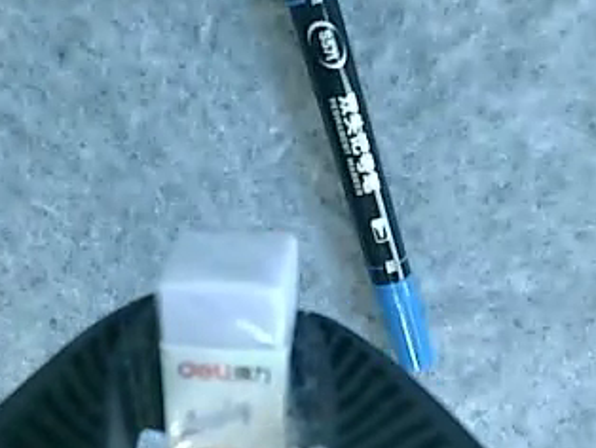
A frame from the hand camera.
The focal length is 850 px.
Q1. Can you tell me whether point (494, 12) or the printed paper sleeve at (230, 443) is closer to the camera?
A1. The printed paper sleeve at (230, 443) is closest.

